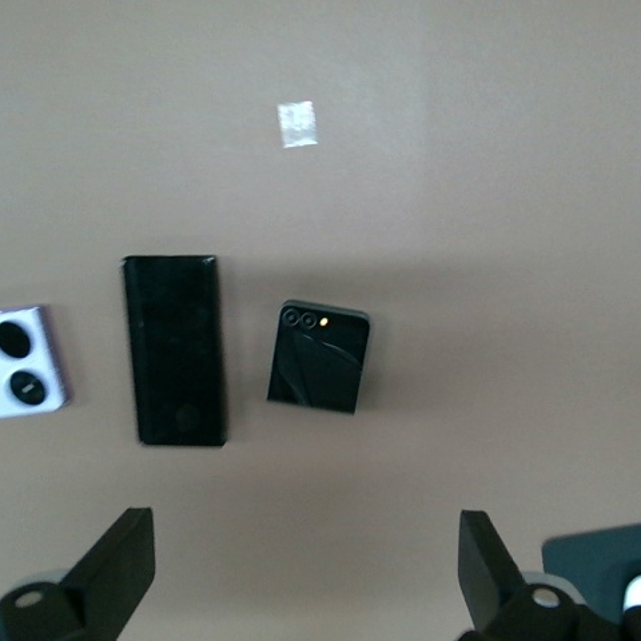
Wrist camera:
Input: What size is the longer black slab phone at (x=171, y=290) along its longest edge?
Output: 155 mm.
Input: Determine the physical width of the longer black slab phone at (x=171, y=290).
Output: 71 mm.
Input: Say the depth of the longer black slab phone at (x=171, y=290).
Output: 395 mm.
